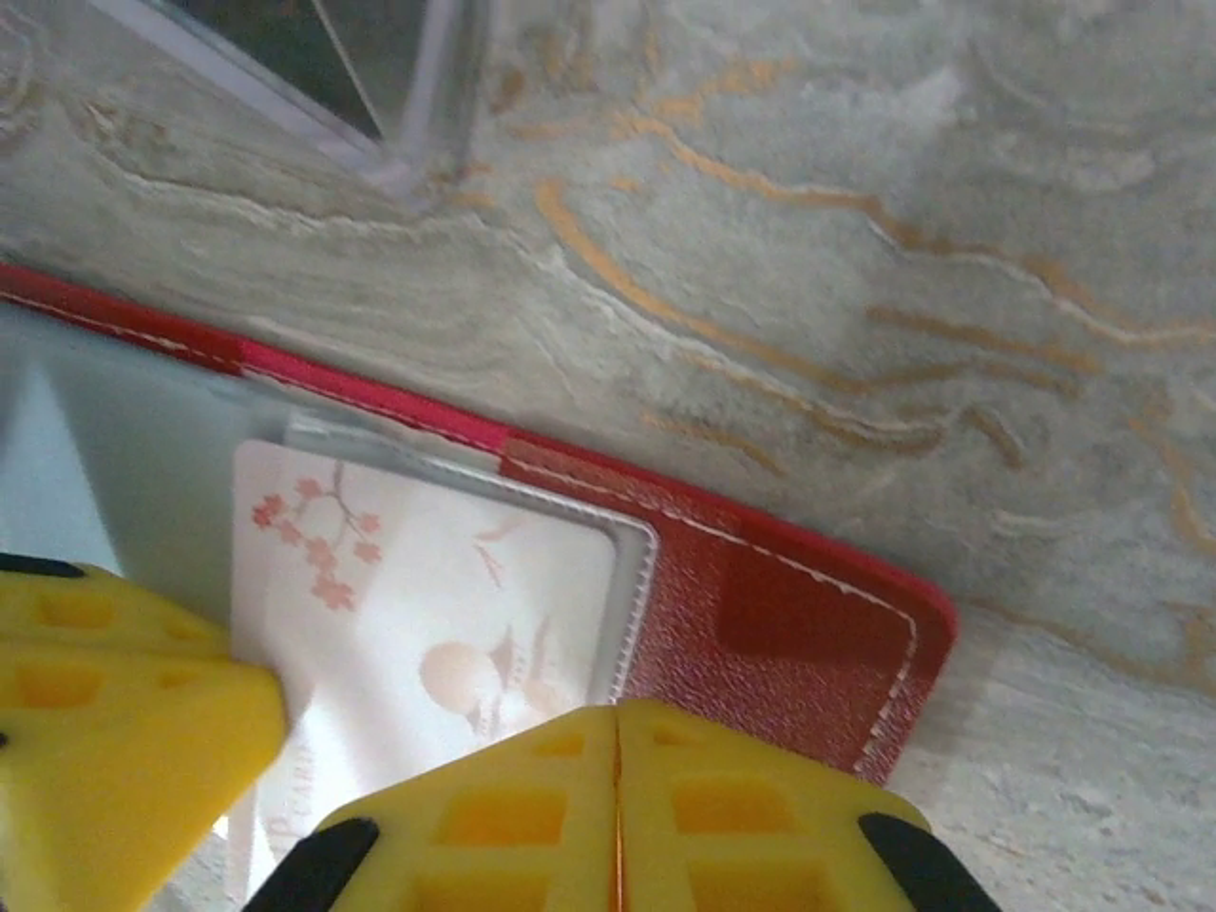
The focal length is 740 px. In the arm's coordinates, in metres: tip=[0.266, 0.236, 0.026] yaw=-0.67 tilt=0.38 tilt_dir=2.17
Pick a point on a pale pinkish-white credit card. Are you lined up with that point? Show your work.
Pale pinkish-white credit card: pixel (428, 618)
Where the gripper would land: (642, 694)
Error right in the picture ≈ -0.031 m
Error up in the picture ≈ 0.007 m
Picture right, in the arm's axes = (cos(yaw), sin(yaw)) = (cos(-0.67), sin(-0.67)) = (0.784, -0.621)
Picture up, in the arm's axes = (-sin(yaw), cos(yaw)) = (0.621, 0.784)
Move = error right × picture right + error up × picture up = -0.031 × (0.784, -0.621) + 0.007 × (0.621, 0.784) = (-0.020, 0.025) m
Goal = tip + move = (0.266, 0.236) + (-0.020, 0.025) = (0.246, 0.261) m
Length of the move = √((-0.020)² + 0.025²) = 0.032 m
Lined up (within 0.02 m)? 0.032 ≥ 0.02, so no
